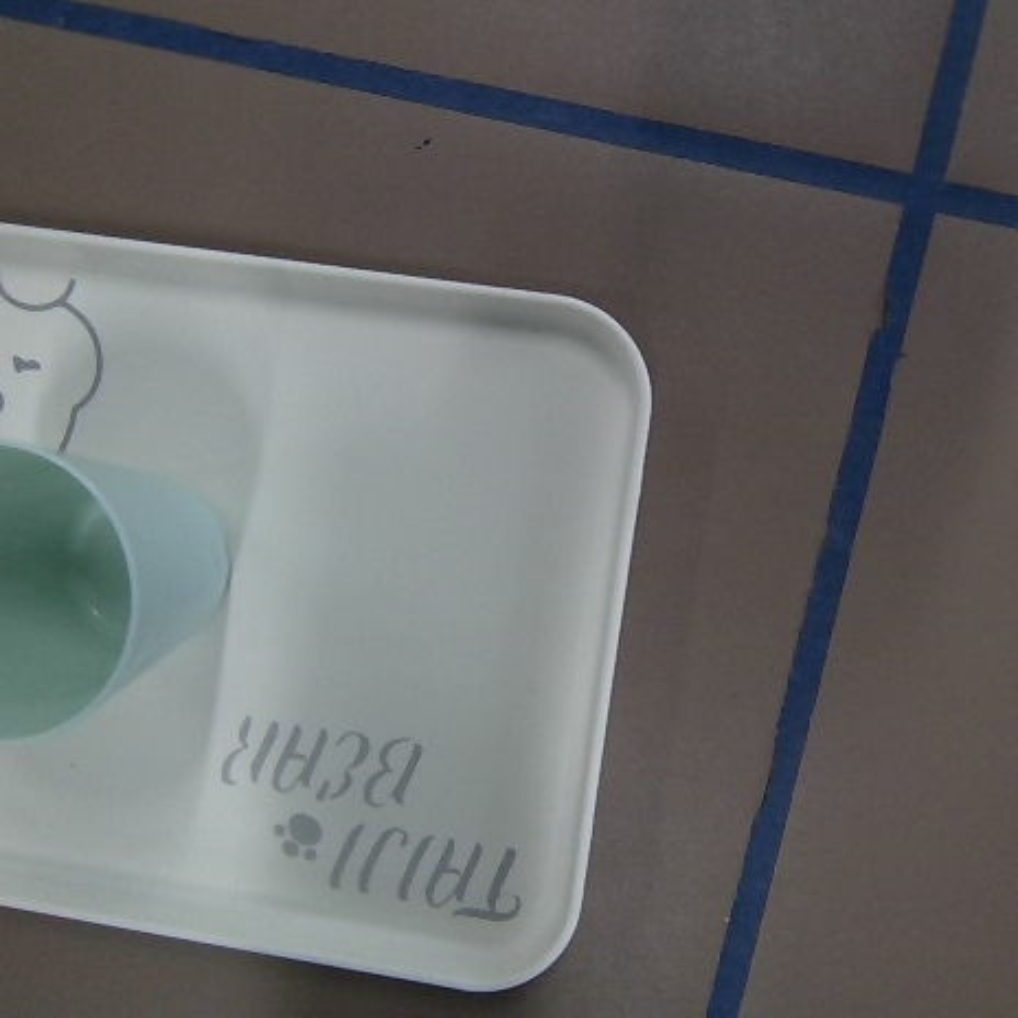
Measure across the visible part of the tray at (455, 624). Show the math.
Physical size ~ 22.3 cm
Opposite edges: (174, 936), (261, 259)
Apparent size = sqrt((261 - 174)**2 + (936 - 259)**2) = 683 px
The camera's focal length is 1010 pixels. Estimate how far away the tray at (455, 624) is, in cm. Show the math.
Depth = focal length * physical size / apparent size = 1010 * 22.3 / 683 = 33.0 cm
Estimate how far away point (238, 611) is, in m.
0.335
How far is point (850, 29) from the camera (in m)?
0.319
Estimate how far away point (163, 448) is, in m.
0.335
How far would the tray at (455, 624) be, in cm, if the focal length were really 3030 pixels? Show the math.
Depth = focal length * physical size / apparent size = 3030 * 22.3 / 683 = 98.9 cm
